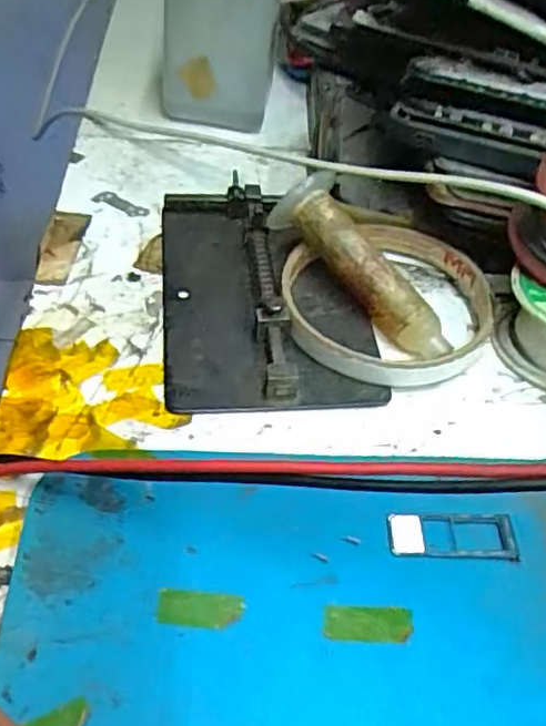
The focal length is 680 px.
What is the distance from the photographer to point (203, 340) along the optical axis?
25.3 centimetres

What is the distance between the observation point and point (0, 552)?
0.624ft

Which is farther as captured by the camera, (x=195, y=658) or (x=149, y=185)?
(x=149, y=185)

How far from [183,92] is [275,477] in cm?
26.8

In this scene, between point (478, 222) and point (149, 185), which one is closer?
point (478, 222)

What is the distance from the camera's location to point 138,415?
227 mm

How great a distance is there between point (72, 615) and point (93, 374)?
0.09 meters

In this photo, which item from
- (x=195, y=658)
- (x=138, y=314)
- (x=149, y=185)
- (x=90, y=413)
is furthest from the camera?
(x=149, y=185)

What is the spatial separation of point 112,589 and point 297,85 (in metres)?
0.32

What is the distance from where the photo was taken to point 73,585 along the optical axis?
18.4 cm

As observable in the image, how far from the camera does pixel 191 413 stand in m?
0.23

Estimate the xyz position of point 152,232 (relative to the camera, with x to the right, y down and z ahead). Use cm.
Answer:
(-5.2, -5.7, 29.8)

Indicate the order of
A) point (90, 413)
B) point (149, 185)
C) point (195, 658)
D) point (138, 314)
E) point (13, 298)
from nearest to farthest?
point (195, 658) → point (90, 413) → point (138, 314) → point (149, 185) → point (13, 298)

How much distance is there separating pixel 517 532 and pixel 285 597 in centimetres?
7.5

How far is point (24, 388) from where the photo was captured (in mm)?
232

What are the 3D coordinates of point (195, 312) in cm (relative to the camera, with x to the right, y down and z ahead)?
(-3.0, -2.0, 26.5)

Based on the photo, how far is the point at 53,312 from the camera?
259mm

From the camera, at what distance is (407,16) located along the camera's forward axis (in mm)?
306

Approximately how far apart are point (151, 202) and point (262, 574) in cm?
18.5

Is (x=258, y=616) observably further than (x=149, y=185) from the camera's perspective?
No

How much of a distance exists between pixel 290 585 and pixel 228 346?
0.307 feet

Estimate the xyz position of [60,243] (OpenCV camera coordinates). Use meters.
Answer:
(-0.089, -0.050, 0.286)

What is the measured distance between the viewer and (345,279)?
10.35 inches
